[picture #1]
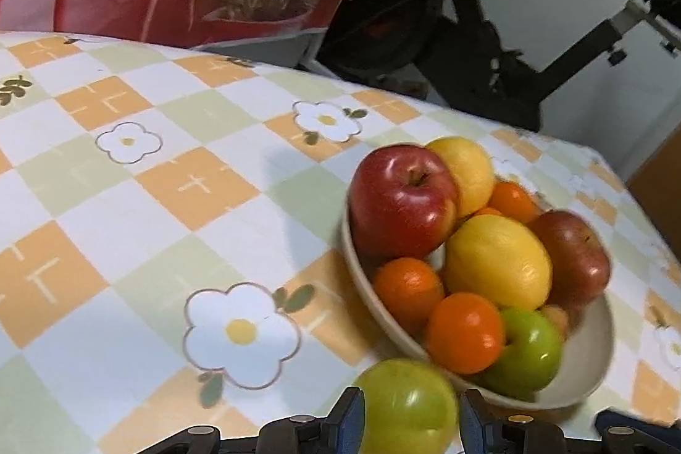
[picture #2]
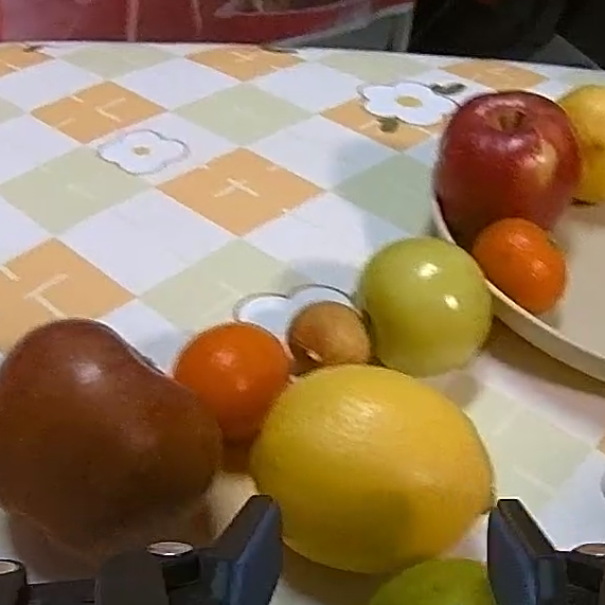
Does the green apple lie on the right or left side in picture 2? Right.
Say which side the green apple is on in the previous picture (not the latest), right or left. Right.
